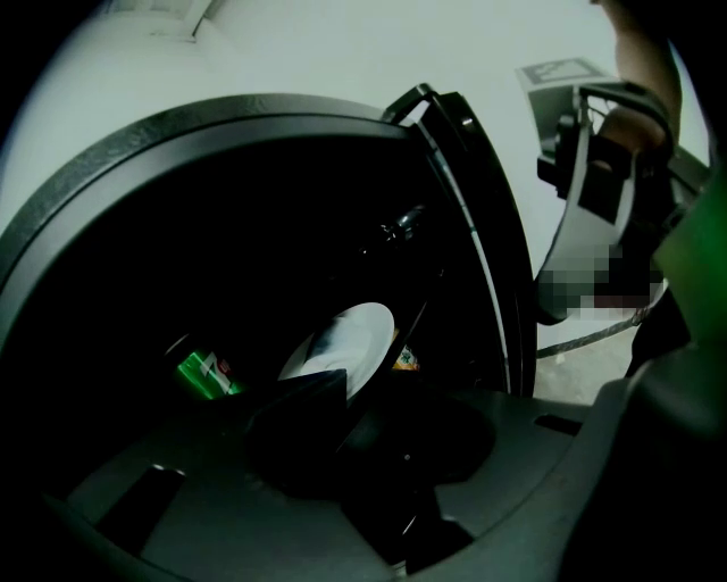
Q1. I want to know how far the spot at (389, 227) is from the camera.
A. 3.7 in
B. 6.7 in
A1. B

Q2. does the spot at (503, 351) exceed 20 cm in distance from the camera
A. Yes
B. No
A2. A

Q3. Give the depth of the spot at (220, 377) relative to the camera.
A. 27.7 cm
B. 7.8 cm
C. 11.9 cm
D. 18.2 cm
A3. C

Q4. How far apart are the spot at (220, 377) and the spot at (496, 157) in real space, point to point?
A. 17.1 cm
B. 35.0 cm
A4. B

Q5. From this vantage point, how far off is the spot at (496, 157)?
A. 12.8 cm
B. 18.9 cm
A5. A

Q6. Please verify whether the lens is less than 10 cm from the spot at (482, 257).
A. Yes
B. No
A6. B

